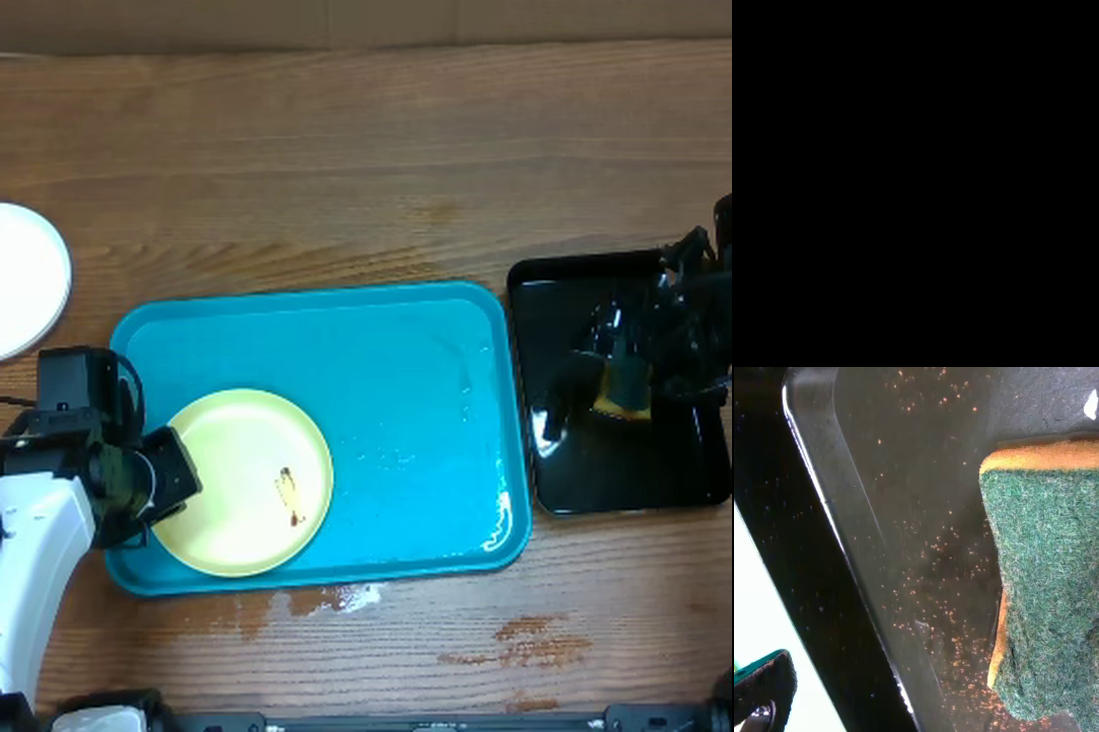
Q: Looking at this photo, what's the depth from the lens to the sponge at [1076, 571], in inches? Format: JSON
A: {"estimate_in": 3.5}
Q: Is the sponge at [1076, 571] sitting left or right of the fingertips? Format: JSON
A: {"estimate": "right"}
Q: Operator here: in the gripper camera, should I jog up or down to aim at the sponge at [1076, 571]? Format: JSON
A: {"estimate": "up"}
